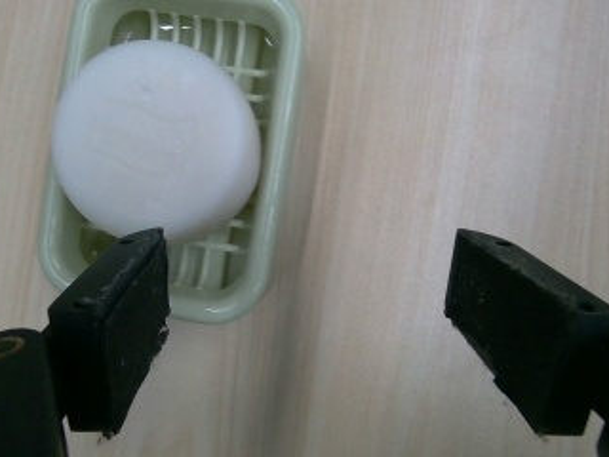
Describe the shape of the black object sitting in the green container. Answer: The object is white, not black; it's round.
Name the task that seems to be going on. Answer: Possibly picking up the white bar
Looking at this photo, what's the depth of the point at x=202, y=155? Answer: about 12.2 centimetres
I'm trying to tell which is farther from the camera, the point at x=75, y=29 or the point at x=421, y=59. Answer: the point at x=421, y=59
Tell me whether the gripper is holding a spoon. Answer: No, there is no spoon in the gripper.
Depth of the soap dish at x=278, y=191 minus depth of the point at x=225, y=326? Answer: about -3.1 centimetres
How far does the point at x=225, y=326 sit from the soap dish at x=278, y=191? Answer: about 6.8 centimetres
